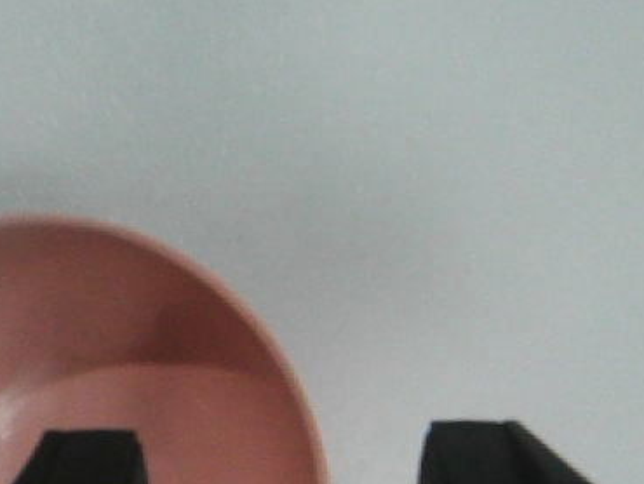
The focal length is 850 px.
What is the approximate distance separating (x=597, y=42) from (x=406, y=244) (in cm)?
8.7

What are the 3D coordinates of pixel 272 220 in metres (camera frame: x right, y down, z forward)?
(-0.015, -0.007, 0.263)

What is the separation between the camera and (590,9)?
276 millimetres

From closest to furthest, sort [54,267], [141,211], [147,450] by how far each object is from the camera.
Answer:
[54,267]
[147,450]
[141,211]

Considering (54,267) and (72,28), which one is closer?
(54,267)

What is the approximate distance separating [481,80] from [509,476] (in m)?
0.19

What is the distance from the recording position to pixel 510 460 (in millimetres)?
105

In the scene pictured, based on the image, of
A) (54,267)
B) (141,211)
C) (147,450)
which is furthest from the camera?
(141,211)

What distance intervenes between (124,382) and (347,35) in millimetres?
126

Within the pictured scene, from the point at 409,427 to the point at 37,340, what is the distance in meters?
0.11

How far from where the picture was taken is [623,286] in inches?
10.46

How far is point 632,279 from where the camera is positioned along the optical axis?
266mm

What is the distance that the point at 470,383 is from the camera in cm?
26.0

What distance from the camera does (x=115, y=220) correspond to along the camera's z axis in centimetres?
25.8

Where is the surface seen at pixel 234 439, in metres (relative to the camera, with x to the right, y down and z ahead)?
(-0.024, 0.055, 0.235)

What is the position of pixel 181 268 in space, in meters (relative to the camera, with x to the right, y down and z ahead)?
(-0.034, 0.007, 0.209)

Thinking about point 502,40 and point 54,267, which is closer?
point 54,267

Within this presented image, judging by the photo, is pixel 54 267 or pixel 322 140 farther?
pixel 322 140

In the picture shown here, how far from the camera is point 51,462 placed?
10.0 cm

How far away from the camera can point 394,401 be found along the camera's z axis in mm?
258

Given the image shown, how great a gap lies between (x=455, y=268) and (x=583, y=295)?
1.53 inches

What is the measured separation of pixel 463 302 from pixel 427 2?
9.4cm

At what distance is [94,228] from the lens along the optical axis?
0.664ft
